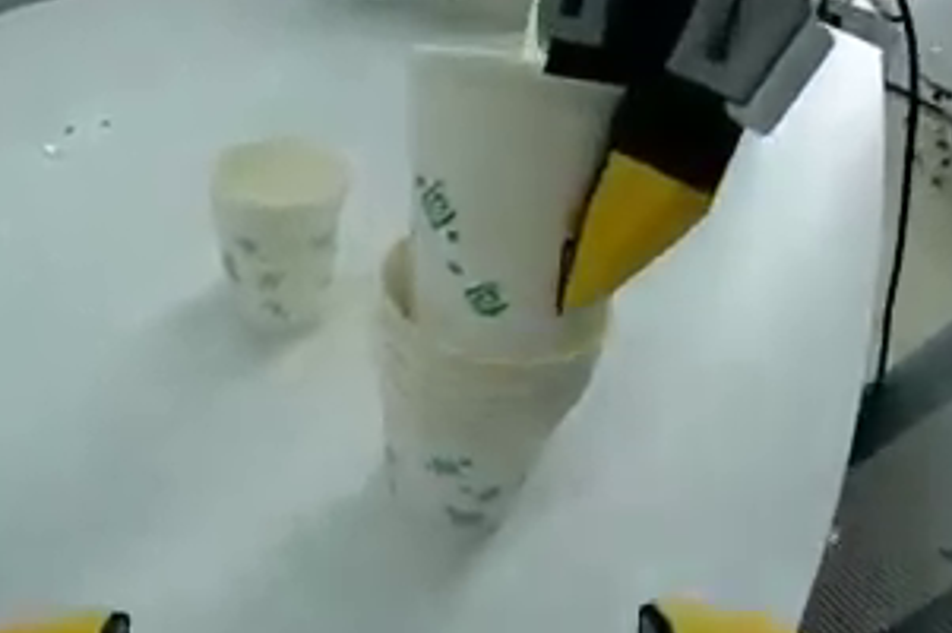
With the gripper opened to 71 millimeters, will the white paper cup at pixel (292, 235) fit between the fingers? yes
